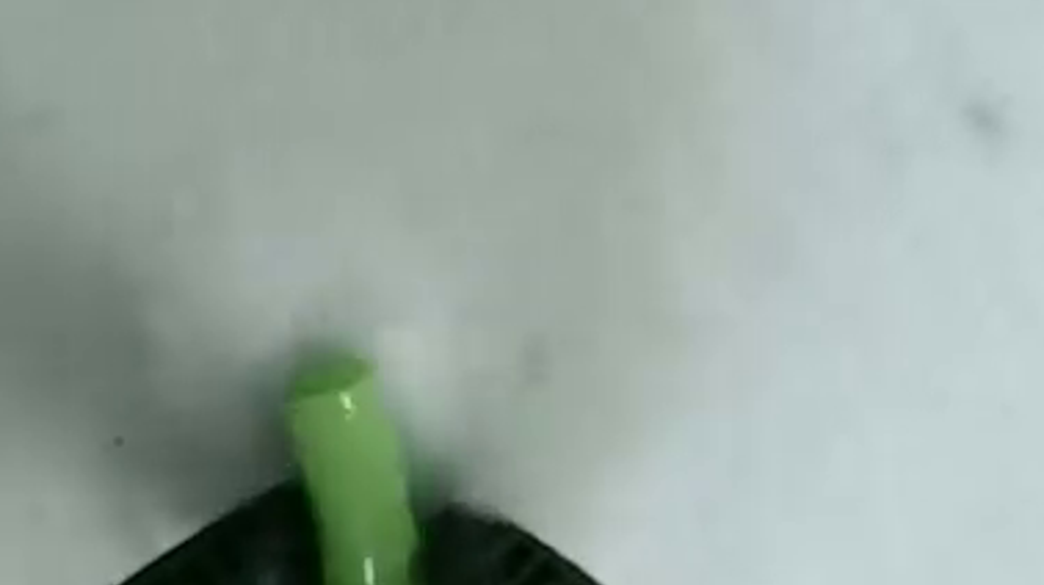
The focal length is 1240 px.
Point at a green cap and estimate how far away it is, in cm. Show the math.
Position in the image: (357, 478)
Edges: (314, 508), (406, 487)
Span in pixels = √((406 − 314)² + (508 − 487)²) = 94 px
Actual span ≈ 1.0 cm
Distance from the camera = focal length × actual span / span in pixels = 1240 × 1.0 / 94 = 13.2 cm
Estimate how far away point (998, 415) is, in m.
0.140
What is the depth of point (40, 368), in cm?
13.3
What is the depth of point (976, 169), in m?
0.131
